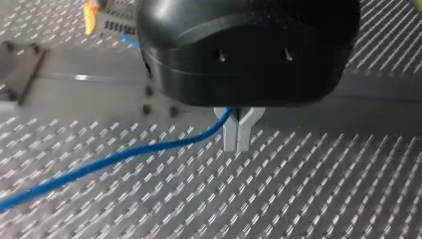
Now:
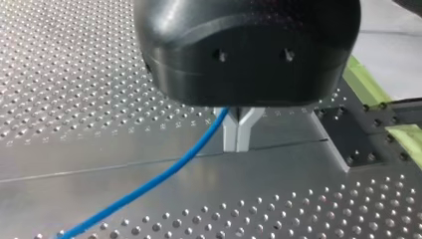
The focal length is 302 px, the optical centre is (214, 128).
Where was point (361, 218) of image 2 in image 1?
out of view
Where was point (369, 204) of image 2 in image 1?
out of view
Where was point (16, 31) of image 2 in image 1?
out of view
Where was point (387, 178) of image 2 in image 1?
out of view
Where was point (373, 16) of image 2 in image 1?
out of view
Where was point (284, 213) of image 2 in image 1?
out of view
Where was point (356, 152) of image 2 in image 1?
out of view
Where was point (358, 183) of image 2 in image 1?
out of view
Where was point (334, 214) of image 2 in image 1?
out of view
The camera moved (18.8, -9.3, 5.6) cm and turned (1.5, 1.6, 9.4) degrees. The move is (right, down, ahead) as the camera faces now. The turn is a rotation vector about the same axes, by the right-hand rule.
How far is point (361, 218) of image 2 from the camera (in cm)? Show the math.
Same point in image 1: out of view, so can't triangulate
Estimated depth ~ 32.1 cm
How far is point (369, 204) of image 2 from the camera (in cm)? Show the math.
Same point in image 1: out of view, so can't triangulate
Estimated depth ~ 33.3 cm
